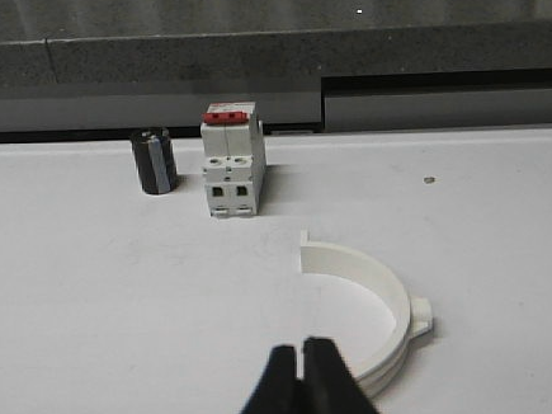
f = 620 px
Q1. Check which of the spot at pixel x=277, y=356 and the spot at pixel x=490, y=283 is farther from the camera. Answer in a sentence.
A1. The spot at pixel x=490, y=283 is the more distant one.

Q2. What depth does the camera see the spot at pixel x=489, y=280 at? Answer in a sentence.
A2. It's about 37.4 cm away.

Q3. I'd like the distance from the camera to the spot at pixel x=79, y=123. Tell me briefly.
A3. Approximately 59.3 cm.

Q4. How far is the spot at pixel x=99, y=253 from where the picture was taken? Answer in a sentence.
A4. I'd estimate 43.3 cm.

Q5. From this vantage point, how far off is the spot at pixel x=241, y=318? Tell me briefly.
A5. Somewhere near 36.4 cm.

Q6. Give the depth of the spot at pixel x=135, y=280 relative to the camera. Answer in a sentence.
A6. I'd estimate 40.3 cm.

